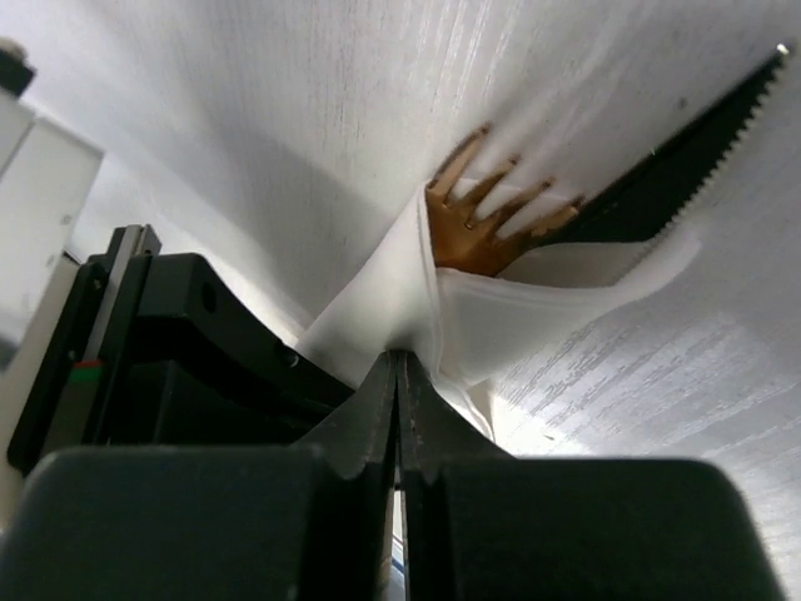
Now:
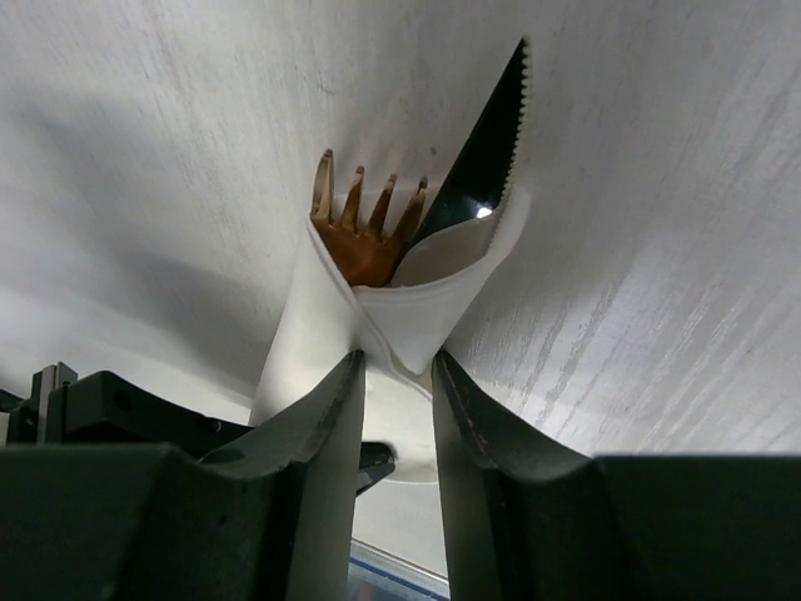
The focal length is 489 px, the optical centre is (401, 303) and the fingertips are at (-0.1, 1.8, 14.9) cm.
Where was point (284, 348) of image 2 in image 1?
[352, 300]
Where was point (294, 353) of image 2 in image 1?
[358, 309]
